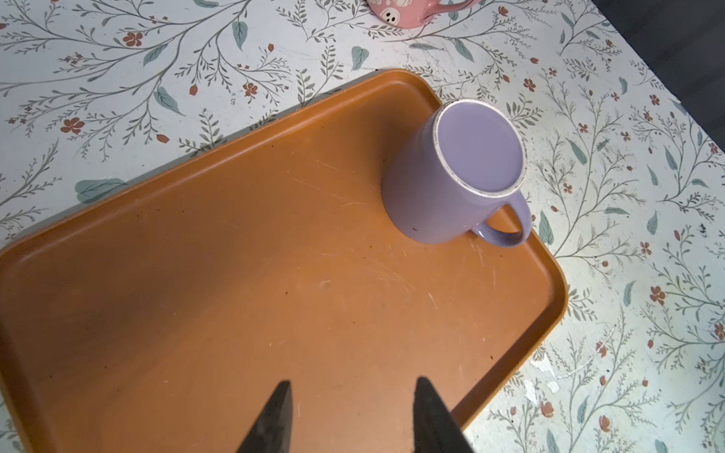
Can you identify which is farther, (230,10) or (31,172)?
(230,10)

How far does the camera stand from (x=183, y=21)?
292 mm

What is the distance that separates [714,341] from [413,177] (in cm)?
36.7

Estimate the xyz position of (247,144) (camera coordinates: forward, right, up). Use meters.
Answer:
(0.269, -0.097, 0.065)

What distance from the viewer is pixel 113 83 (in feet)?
0.853

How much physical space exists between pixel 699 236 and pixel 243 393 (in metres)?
0.504

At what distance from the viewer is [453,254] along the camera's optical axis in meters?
0.295

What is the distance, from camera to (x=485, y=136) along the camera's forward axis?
232 millimetres

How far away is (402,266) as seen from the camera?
27.9 centimetres

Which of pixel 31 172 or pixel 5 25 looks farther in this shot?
pixel 5 25

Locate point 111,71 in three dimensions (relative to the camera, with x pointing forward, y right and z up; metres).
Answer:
(0.262, -0.211, 0.123)

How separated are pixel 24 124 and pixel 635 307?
1.818ft

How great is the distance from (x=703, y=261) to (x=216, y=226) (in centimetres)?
51.1

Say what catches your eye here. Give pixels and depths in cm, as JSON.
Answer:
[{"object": "orange tray", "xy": [189, 297], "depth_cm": 23.1}, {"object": "lilac mug", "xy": [455, 177], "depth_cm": 21.2}]

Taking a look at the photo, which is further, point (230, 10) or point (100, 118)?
point (230, 10)

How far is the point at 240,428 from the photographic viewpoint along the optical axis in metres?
0.220

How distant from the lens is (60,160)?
235mm

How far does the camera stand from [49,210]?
22.5 cm
